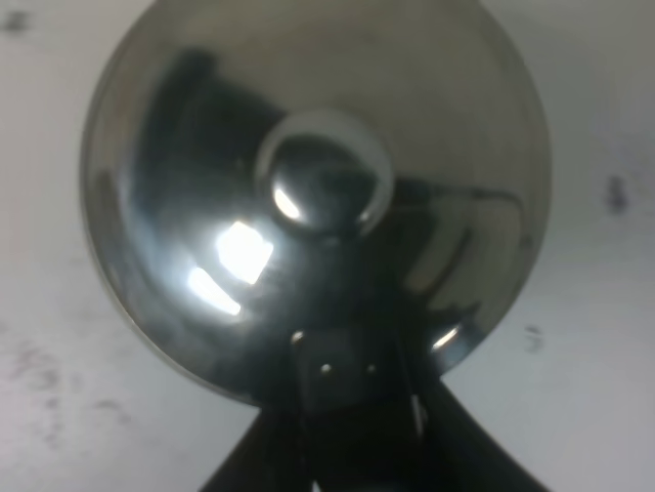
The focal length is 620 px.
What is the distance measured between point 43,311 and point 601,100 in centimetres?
23.8

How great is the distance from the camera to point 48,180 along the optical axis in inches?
9.62

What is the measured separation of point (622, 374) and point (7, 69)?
10.78 inches

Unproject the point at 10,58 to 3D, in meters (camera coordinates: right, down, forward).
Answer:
(-0.123, -0.073, 0.242)

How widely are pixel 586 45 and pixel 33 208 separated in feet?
0.753

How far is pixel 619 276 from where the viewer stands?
259 mm

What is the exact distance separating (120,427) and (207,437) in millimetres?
34

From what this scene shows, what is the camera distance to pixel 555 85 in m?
0.255

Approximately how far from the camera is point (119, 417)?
24.9 cm

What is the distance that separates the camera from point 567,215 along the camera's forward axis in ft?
0.842

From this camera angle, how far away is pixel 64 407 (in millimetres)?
248

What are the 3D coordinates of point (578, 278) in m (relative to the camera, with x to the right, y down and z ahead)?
(0.102, 0.012, 0.258)

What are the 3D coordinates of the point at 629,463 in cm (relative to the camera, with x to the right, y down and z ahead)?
(12.5, 9.0, 26.2)

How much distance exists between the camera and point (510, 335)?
25.7cm

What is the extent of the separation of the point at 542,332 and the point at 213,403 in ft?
0.450

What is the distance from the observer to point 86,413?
24.8 cm

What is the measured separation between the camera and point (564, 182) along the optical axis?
256 millimetres

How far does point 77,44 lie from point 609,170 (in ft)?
0.713
